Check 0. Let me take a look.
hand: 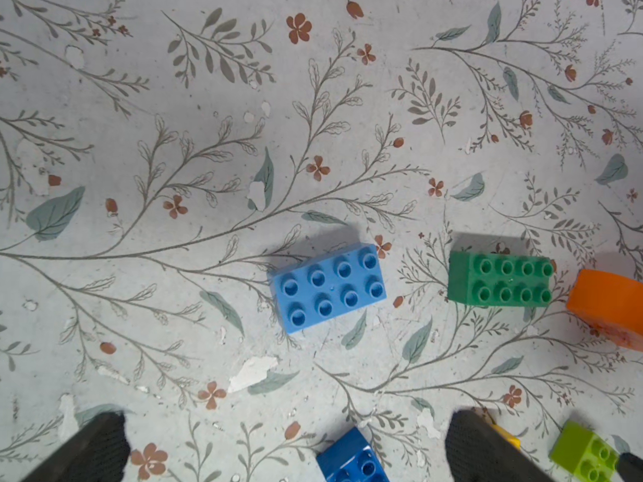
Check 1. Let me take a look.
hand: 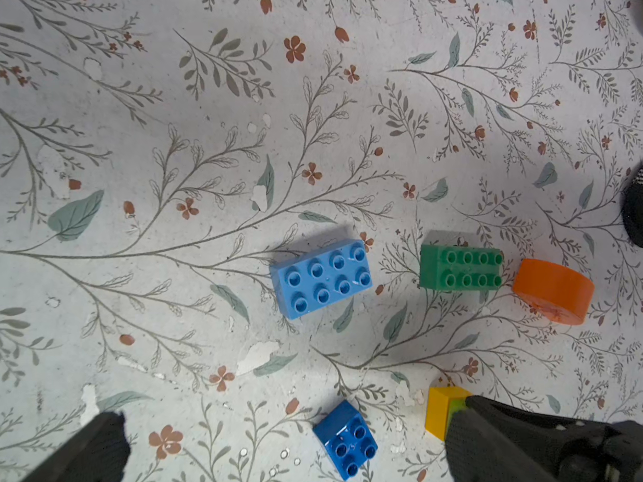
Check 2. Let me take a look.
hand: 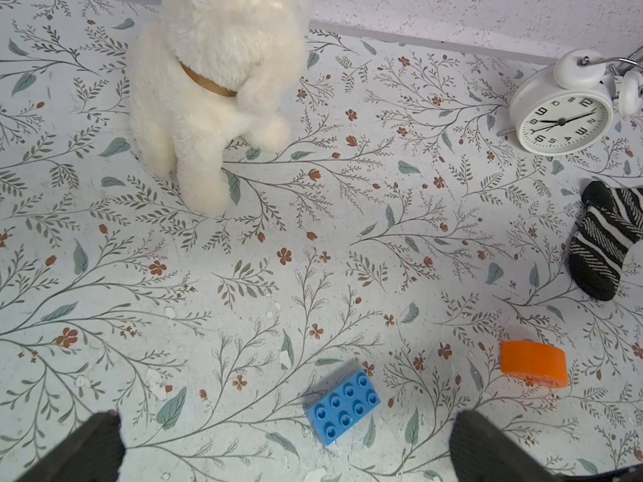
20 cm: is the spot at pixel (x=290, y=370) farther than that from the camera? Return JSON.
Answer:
{"answer": true}
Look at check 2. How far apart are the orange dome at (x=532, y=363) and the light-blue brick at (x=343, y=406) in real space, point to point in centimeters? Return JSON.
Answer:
{"answer_cm": 21.3}
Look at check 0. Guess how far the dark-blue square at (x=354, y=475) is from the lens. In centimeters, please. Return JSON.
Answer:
{"answer_cm": 21.1}
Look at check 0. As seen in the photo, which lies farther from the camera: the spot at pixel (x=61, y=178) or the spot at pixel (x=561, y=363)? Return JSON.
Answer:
{"answer": "spot at pixel (x=561, y=363)"}
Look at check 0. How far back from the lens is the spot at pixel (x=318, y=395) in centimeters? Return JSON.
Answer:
{"answer_cm": 22.0}
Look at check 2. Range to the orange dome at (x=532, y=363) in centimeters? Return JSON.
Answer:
{"answer_cm": 38.8}
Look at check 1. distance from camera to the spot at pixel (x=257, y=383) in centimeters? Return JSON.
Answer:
{"answer_cm": 23.3}
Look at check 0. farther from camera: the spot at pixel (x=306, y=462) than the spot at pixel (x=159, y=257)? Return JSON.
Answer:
{"answer": true}
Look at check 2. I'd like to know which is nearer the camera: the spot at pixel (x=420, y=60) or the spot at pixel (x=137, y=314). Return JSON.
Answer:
{"answer": "spot at pixel (x=137, y=314)"}
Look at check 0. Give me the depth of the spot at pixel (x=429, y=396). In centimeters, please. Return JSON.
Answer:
{"answer_cm": 24.3}
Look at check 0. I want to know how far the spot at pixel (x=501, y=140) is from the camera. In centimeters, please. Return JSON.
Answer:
{"answer_cm": 25.3}
